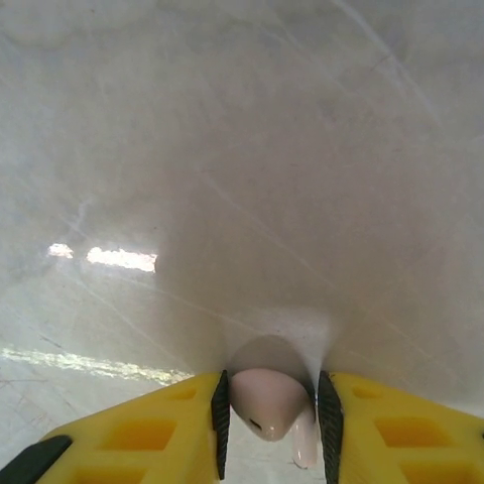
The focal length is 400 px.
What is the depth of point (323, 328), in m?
0.084
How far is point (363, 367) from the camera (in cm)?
8.8
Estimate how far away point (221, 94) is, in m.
0.063
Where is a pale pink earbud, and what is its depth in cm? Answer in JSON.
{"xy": [273, 403], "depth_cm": 8.6}
